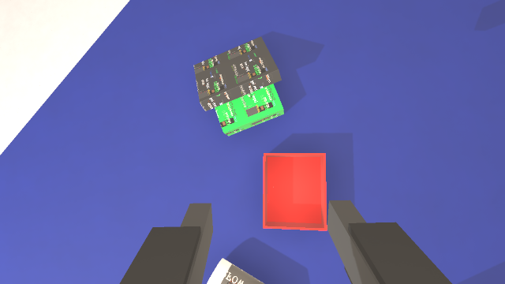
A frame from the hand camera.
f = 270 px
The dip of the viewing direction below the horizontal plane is 79°.
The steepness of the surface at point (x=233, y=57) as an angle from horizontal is 31°.
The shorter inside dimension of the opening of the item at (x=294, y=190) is 7 centimetres.
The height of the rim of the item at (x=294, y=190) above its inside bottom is 4 centimetres.
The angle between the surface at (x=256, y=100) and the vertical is 90°.
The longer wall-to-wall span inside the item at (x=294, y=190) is 9 centimetres.
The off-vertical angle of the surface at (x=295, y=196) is 90°.
